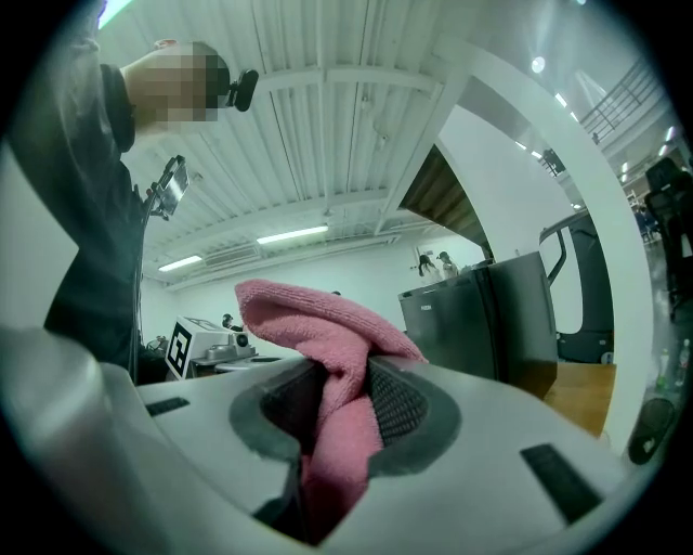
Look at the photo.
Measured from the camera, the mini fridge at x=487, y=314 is 0.3 meters away.
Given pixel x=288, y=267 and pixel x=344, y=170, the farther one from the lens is pixel x=288, y=267.
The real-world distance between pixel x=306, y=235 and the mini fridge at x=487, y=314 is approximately 3.6 meters.
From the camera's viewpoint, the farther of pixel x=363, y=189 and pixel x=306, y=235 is pixel x=306, y=235.
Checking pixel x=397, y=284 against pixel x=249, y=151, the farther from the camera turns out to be pixel x=397, y=284.
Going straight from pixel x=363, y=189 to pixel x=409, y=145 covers 1.1 meters.
